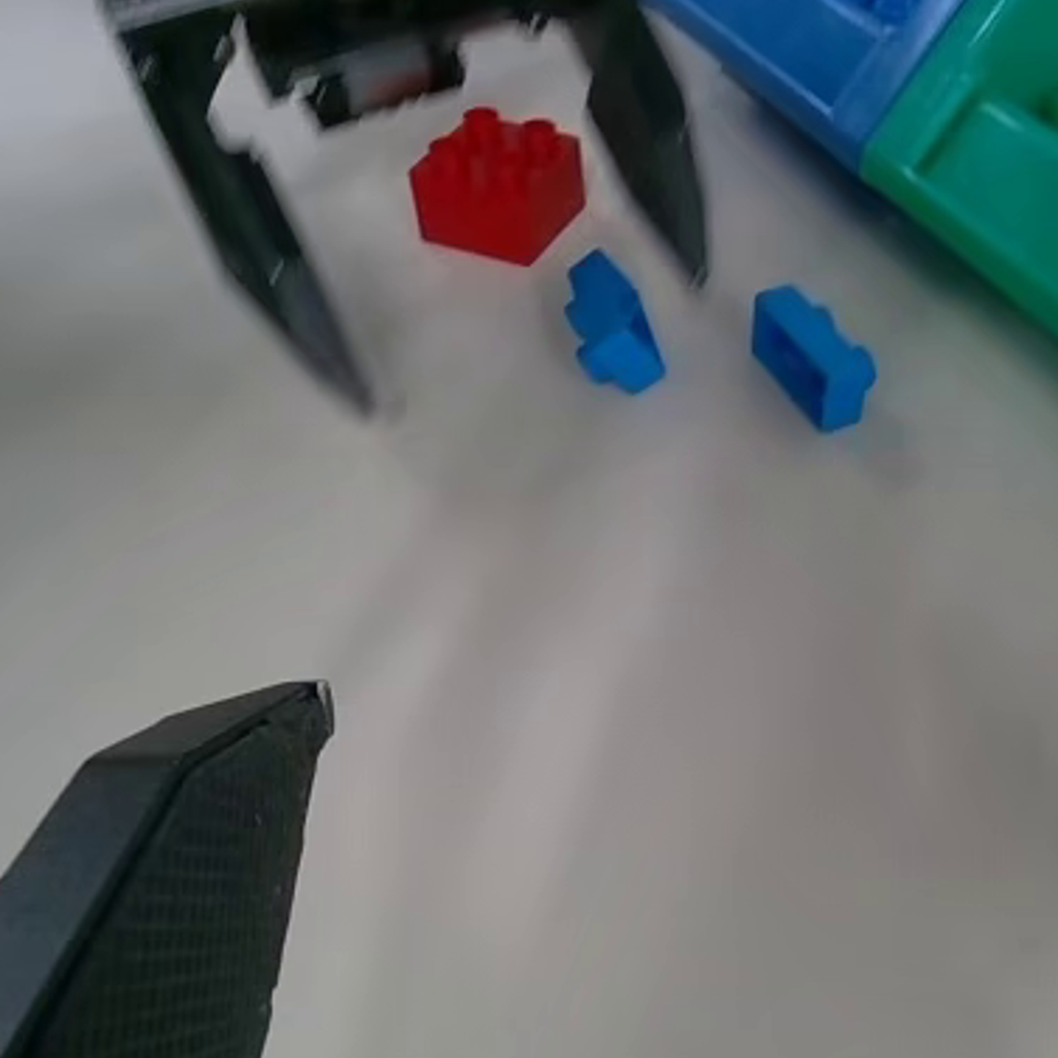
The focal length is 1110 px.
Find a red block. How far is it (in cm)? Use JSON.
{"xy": [495, 181], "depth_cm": 25.4}
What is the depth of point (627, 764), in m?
0.177
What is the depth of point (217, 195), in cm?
19.8
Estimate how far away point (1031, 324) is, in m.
0.242
